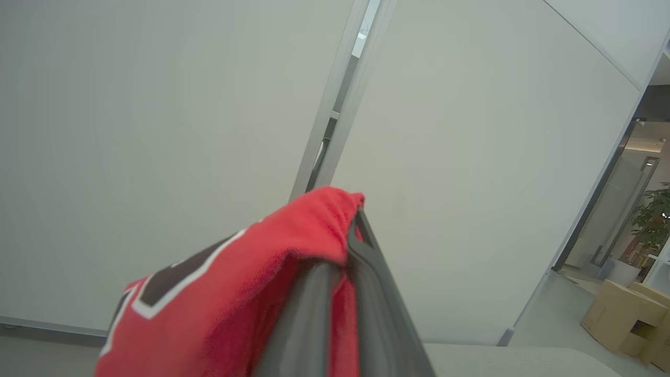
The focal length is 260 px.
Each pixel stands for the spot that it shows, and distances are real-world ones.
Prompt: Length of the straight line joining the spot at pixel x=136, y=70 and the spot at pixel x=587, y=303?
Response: Around 3789 mm, point to point.

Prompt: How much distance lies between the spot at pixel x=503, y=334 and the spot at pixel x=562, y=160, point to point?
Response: Approximately 738 mm.

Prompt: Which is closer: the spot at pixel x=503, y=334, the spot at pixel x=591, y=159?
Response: I'd say the spot at pixel x=591, y=159.

